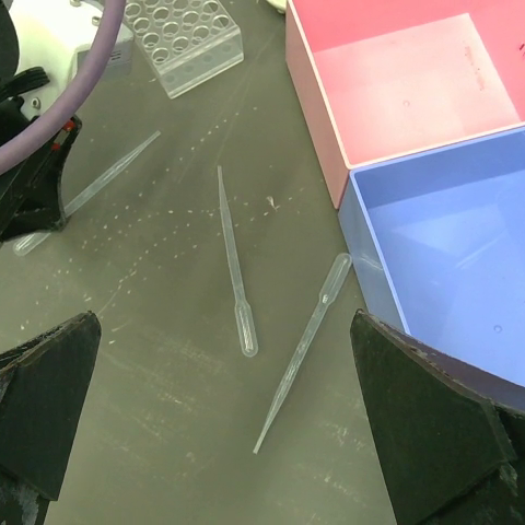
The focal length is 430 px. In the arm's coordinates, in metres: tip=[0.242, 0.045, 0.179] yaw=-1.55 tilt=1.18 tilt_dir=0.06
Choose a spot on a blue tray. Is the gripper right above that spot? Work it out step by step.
Blue tray: pixel (465, 232)
Going straight down, the gripper lands at: (250, 363)
Gap right in the picture ≈ 0.160 m
Gap up in the picture ≈ 0.094 m
Picture right, in the arm's axes = (cos(yaw), sin(yaw)) = (cos(-1.55), sin(-1.55)) = (0.021, -1.000)
Picture up, in the arm's axes = (-sin(yaw), cos(yaw)) = (1.000, 0.021)
Move = gap right * picture right + gap up * picture up = 0.160 * (0.021, -1.000) + 0.094 * (1.000, 0.021) = (0.097, -0.158) m
Goal = tip + move = (0.242, 0.045) + (0.097, -0.158) = (0.339, -0.113) m
Length of the move = sqrt(0.097^2 + (-0.158)^2) = 0.185 m
Lined up (within 0.02 m)? 0.185 >= 0.02, so no
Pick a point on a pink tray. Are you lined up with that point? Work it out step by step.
Pink tray: pixel (399, 77)
Going straight down, the gripper lands at: (250, 363)
Gap right in the picture ≈ 0.127 m
Gap up in the picture ≈ 0.230 m
Picture right, in the arm's axes = (cos(yaw), sin(yaw)) = (cos(-1.55), sin(-1.55)) = (0.021, -1.000)
Picture up, in the arm's axes = (-sin(yaw), cos(yaw)) = (1.000, 0.021)
Move = gap right * picture right + gap up * picture up = 0.127 * (0.021, -1.000) + 0.230 * (1.000, 0.021) = (0.233, -0.122) m
Goal = tip + move = (0.242, 0.045) + (0.233, -0.122) = (0.475, -0.077) m
Length of the move = sqrt(0.233^2 + (-0.122)^2) = 0.263 m
Lined up (within 0.02 m)? 0.263 >= 0.02, so no
